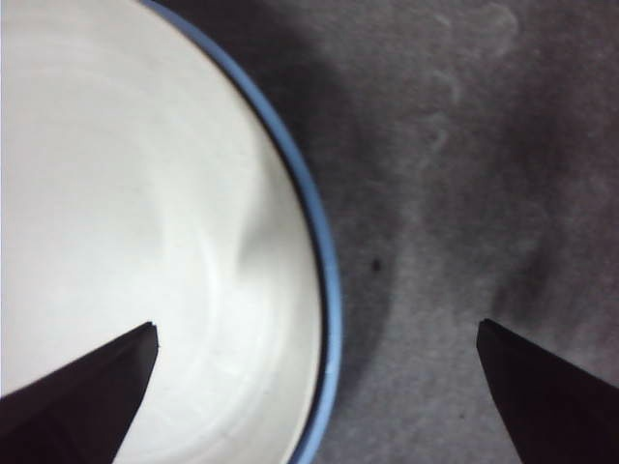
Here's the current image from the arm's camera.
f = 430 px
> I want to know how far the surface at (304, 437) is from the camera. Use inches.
About 5.4 in from the camera.
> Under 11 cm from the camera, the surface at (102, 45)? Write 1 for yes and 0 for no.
0
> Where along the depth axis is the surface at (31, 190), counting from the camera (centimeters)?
Looks like 17.0 cm.
